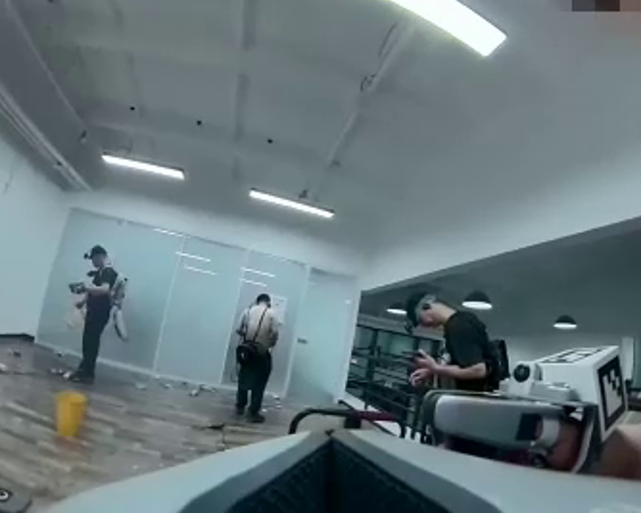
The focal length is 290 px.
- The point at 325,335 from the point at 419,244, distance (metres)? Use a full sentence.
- distance from the point at 325,335 to the point at 419,244 is roughly 2.37 meters
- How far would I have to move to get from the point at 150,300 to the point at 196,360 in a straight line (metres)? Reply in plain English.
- Straight-line distance, the point at 150,300 to the point at 196,360: 1.27 meters.
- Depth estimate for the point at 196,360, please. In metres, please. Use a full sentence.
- The distance from the camera to the point at 196,360 is 4.44 meters.
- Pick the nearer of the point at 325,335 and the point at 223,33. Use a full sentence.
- Looking at the point at 325,335 and the point at 223,33, what sits nearer the lens is the point at 223,33.
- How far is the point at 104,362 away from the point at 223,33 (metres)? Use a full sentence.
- The straight-line distance between the point at 104,362 and the point at 223,33 is 4.94 meters.
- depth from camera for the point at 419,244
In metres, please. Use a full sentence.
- The camera sees the point at 419,244 at a depth of 4.12 meters.
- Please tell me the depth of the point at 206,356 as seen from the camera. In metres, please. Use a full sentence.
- The camera depth at the point at 206,356 is 4.50 meters.
